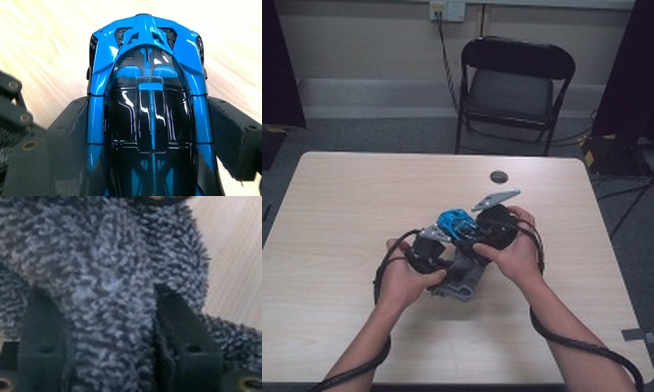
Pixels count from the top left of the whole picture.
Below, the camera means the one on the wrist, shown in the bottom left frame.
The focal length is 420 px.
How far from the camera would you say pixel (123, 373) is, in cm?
8.0 cm
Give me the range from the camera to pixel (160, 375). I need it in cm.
8.0 cm
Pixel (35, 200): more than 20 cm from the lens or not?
no
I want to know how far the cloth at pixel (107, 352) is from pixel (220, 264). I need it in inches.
5.7 in
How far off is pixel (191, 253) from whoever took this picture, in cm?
10.8 cm
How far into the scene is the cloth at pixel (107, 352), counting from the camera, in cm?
8.1 cm
